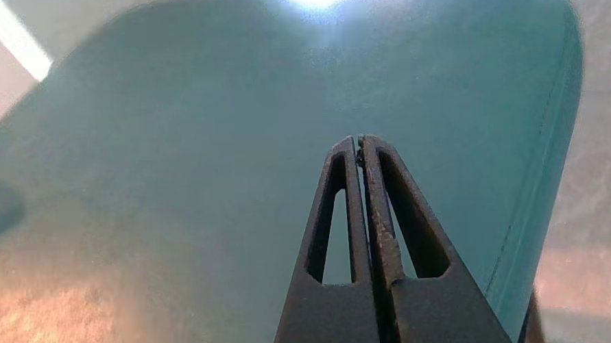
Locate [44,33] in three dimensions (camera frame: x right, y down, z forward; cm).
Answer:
(-37.0, -19.6, 63.4)

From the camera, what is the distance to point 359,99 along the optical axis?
9.19 inches

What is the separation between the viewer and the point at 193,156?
251 mm

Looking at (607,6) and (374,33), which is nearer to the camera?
(374,33)

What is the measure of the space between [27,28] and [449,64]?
61.4cm

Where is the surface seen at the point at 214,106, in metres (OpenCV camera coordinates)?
(-0.056, -0.041, 0.277)

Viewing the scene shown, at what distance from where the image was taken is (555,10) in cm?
22.6

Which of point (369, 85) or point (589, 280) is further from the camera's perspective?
point (589, 280)

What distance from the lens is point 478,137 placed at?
191mm

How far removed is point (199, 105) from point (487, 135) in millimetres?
176

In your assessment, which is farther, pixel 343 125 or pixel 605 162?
pixel 605 162

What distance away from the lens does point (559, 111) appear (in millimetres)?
189

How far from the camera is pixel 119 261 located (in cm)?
21.6

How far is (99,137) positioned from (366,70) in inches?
7.16

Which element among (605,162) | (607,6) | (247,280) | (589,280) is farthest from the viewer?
(607,6)

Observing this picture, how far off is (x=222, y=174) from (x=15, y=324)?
0.122m

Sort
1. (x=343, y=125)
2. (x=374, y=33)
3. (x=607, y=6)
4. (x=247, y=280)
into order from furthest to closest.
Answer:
(x=607, y=6) > (x=374, y=33) > (x=343, y=125) > (x=247, y=280)

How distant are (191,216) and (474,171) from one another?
0.442ft

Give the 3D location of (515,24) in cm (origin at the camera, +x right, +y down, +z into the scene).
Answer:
(11.3, -7.9, 22.9)

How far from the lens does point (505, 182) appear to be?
0.587 ft

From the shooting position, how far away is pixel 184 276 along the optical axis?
19.8 centimetres

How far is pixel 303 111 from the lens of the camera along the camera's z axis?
244mm

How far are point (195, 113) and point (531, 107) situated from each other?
7.53 inches
